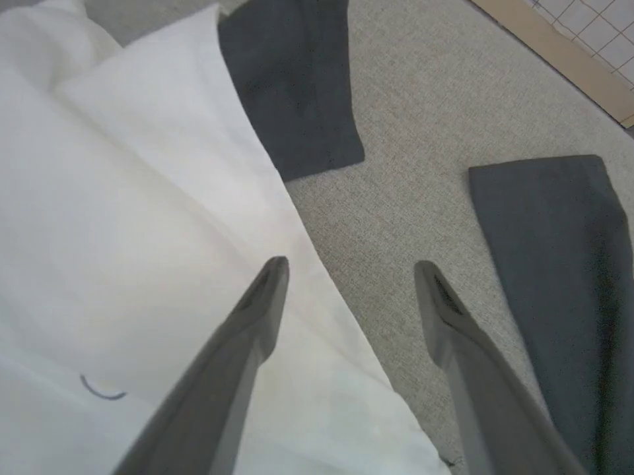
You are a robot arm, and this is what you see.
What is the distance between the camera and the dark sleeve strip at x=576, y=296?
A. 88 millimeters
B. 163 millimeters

B.

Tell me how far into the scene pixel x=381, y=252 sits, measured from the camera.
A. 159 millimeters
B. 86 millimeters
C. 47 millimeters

A.

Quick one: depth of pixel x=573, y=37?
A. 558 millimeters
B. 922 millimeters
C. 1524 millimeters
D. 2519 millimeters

A.

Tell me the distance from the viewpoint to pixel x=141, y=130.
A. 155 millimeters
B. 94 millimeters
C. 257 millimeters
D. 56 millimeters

A.

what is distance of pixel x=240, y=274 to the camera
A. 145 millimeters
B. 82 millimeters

A.

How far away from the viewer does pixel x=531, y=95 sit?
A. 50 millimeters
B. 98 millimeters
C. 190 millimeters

C.

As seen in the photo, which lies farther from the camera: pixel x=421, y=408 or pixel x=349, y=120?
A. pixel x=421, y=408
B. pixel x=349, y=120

B.

